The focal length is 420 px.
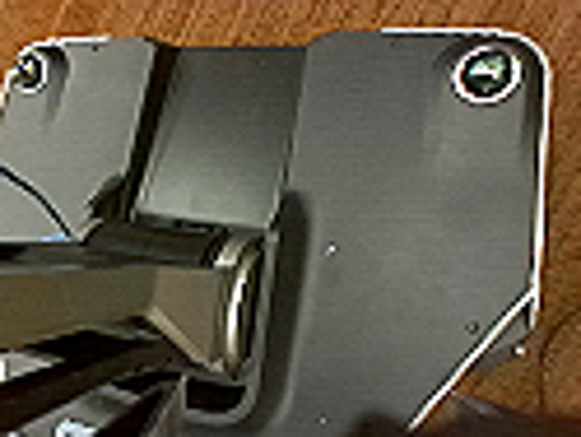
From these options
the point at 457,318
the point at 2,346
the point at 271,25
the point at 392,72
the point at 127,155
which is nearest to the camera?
the point at 2,346

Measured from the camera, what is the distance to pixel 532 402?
61.1cm

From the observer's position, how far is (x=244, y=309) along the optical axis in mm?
339

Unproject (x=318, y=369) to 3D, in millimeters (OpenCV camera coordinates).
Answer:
(25, 139, 388)

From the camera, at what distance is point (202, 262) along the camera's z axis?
33.5 centimetres

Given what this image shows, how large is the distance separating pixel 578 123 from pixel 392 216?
40.1 centimetres

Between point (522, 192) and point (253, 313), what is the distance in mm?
260

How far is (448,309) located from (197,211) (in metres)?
0.278

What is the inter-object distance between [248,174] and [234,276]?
159 millimetres

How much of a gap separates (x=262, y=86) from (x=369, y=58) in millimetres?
121

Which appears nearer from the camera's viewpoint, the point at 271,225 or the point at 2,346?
the point at 2,346

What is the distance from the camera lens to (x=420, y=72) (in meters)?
0.421

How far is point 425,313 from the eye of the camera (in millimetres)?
384

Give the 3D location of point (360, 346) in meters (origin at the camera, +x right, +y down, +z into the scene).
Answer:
(0.062, 0.116, 0.387)

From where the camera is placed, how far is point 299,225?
1.357 feet

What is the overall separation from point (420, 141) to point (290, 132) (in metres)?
0.132

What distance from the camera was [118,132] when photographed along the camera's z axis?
484 mm

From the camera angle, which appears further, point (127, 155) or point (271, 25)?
point (271, 25)

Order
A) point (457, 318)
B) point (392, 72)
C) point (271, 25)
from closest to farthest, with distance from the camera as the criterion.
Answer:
point (457, 318) → point (392, 72) → point (271, 25)

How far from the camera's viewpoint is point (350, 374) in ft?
1.262

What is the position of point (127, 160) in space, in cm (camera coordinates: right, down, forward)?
(-19.1, -6.8, 47.8)

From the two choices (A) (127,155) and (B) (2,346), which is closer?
(B) (2,346)

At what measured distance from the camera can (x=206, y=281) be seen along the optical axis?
305 mm
